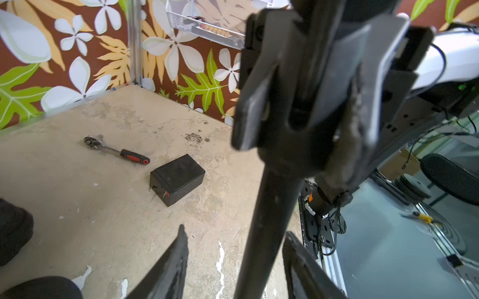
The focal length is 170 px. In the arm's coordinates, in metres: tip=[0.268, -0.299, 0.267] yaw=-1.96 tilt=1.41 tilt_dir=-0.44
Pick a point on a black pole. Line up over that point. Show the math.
Black pole: at (267, 220)
Where the gripper would land: (238, 241)
Offset right in the image ≈ 0.003 m
Offset up in the image ≈ -0.006 m, after correcting for the viewing angle (in raw pixels, the point is above the landing spot)
Image right, in the arm's axes = (cos(yaw), sin(yaw)) = (cos(-1.96), sin(-1.96)) = (-0.379, -0.925)
Image up, in the arm's axes = (-sin(yaw), cos(yaw)) = (0.925, -0.379)
Move = offset right * image right + offset up * image up = 0.003 * (-0.379, -0.925) + (-0.006) * (0.925, -0.379) = (-0.007, -0.001) m
Target = tip + move = (0.268, -0.299) + (-0.007, -0.001) = (0.261, -0.300) m
Length of the move = sqrt((-0.007)^2 + (-0.001)^2) = 0.007 m
Lined up before the move (within 0.02 m)? 0.007 < 0.02, so yes
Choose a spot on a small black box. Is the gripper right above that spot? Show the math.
Small black box: at (177, 178)
Where the gripper would land: (238, 241)
Offset right in the image ≈ -0.075 m
Offset up in the image ≈ 0.208 m
Image right, in the arm's axes = (cos(yaw), sin(yaw)) = (cos(-1.96), sin(-1.96)) = (-0.379, -0.925)
Image up, in the arm's axes = (-sin(yaw), cos(yaw)) = (0.925, -0.379)
Move = offset right * image right + offset up * image up = -0.075 * (-0.379, -0.925) + 0.208 * (0.925, -0.379) = (0.221, -0.009) m
Target = tip + move = (0.268, -0.299) + (0.221, -0.009) = (0.489, -0.308) m
Length of the move = sqrt(0.221^2 + (-0.009)^2) = 0.221 m
Lined up (within 0.02 m)? 0.221 >= 0.02, so no
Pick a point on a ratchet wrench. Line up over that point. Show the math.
Ratchet wrench: at (116, 150)
Where the gripper would land: (238, 241)
Offset right in the image ≈ -0.235 m
Offset up in the image ≈ 0.275 m
Image right, in the arm's axes = (cos(yaw), sin(yaw)) = (cos(-1.96), sin(-1.96)) = (-0.379, -0.925)
Image up, in the arm's axes = (-sin(yaw), cos(yaw)) = (0.925, -0.379)
Move = offset right * image right + offset up * image up = -0.235 * (-0.379, -0.925) + 0.275 * (0.925, -0.379) = (0.343, 0.113) m
Target = tip + move = (0.268, -0.299) + (0.343, 0.113) = (0.611, -0.186) m
Length of the move = sqrt(0.343^2 + 0.113^2) = 0.361 m
Lined up before the move (within 0.02 m)? 0.361 >= 0.02, so no
